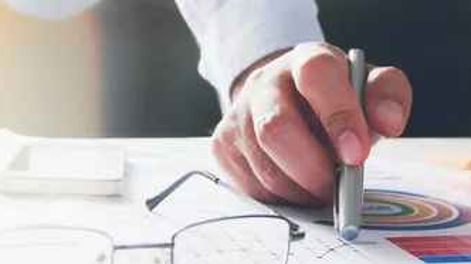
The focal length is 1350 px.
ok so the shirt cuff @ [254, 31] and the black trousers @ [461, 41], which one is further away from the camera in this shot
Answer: The black trousers.
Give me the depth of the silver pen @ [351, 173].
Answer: 88.5 cm.
